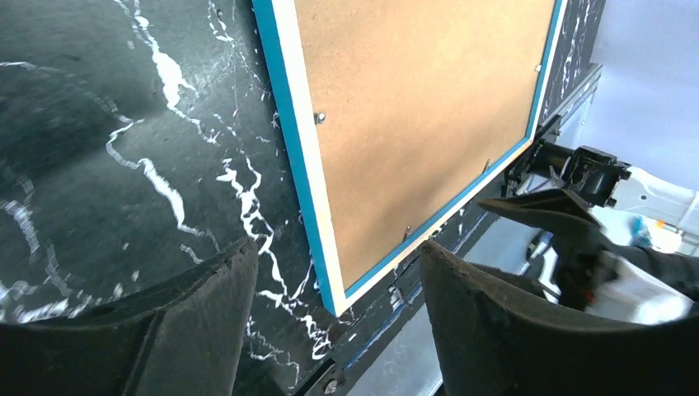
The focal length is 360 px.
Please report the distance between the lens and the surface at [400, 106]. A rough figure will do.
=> Approximately 0.32 meters.
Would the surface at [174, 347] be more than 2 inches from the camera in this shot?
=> Yes.
